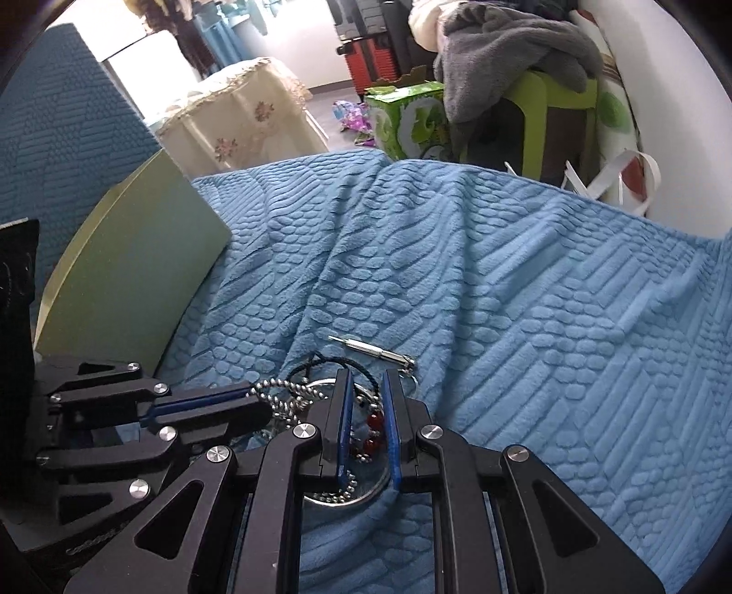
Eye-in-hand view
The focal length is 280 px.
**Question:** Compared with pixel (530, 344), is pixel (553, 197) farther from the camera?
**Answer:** yep

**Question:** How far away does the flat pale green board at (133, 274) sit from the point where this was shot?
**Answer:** about 0.153 metres

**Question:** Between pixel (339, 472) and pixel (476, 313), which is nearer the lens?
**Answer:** pixel (339, 472)

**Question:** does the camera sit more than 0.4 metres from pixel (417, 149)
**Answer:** yep

